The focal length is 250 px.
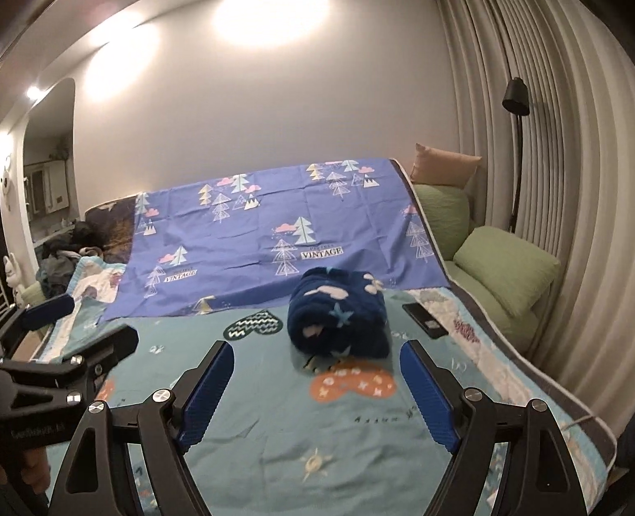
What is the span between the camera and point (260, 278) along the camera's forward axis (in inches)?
34.60

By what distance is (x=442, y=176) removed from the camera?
47.28 inches

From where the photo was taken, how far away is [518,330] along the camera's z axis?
0.693 m

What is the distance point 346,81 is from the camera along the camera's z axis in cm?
119.6

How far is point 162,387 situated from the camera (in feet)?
1.215

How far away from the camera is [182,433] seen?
0.057 m

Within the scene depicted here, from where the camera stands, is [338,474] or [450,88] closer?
[338,474]

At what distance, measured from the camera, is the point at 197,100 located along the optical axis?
1148 mm

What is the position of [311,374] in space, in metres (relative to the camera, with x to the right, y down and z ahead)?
(-0.011, 0.203, 0.413)

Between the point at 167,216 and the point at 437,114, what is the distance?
1668 mm

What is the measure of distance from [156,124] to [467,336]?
179.6cm

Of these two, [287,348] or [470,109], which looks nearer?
[287,348]

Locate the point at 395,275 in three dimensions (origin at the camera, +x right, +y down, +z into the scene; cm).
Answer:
(28.8, 6.1, 91.4)

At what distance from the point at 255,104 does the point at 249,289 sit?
3.389ft

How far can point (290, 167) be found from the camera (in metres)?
1.290

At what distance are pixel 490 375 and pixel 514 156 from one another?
3.539ft

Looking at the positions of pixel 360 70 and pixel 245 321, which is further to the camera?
pixel 360 70

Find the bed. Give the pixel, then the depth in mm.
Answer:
(254,419), 310 mm
